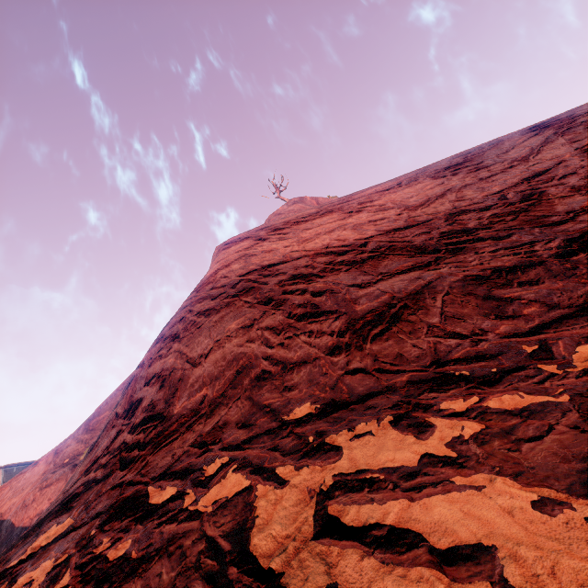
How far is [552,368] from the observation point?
7.24 feet

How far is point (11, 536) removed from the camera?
12.2 metres

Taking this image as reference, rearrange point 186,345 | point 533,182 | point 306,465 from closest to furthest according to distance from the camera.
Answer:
1. point 306,465
2. point 186,345
3. point 533,182

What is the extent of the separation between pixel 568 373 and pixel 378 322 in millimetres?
1953

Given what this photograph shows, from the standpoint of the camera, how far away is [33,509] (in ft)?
41.9

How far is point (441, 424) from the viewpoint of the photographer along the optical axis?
6.63 feet

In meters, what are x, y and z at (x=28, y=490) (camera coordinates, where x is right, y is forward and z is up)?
(-13.19, 14.62, -9.76)

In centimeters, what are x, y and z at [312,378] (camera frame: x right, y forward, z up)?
(22, 346, -100)

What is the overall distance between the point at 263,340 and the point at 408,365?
2.25 m

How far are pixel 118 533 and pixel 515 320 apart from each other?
4119 mm

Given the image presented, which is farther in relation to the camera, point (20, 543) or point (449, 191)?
point (449, 191)

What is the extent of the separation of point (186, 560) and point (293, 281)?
14.8 ft

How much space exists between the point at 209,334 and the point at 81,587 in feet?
11.5

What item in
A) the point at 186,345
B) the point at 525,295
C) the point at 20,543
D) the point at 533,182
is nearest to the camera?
the point at 525,295

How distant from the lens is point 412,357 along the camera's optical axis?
10.1 ft

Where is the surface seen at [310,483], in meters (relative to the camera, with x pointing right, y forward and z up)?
(0.12, 2.01, -1.30)

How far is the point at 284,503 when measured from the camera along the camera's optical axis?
188 cm

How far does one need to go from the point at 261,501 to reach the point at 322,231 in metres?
7.22

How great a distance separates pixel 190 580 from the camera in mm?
1643

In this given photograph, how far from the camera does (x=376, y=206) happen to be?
9.03 m

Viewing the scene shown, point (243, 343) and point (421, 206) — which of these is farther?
point (421, 206)

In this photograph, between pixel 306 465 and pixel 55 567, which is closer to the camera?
pixel 306 465

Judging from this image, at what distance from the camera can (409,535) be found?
135 centimetres
